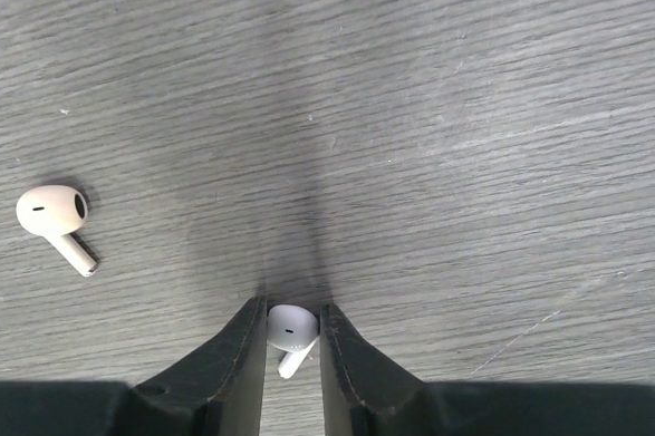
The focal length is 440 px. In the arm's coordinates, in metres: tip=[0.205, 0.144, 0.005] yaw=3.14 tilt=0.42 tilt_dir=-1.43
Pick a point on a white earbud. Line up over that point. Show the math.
White earbud: at (291, 322)
Spot straight below the gripper: (291, 316)
Error right in the picture ≈ 0.000 m
Error up in the picture ≈ 0.001 m
Picture right, in the arm's axes = (cos(yaw), sin(yaw)) = (cos(3.14), sin(3.14)) = (-1.000, 0.002)
Picture up, in the arm's axes = (-sin(yaw), cos(yaw)) = (-0.002, -1.000)
Move = error right × picture right + error up × picture up = 0.000 × (-1.000, 0.002) + 0.001 × (-0.002, -1.000) = (0.000, -0.001) m
Goal = tip + move = (0.205, 0.144) + (0.000, -0.001) = (0.205, 0.143) m
Length of the move = √(0.000² + (-0.001)²) = 0.001 m
Lined up to begin with (within 0.02 m)? 0.001 < 0.02, so yes
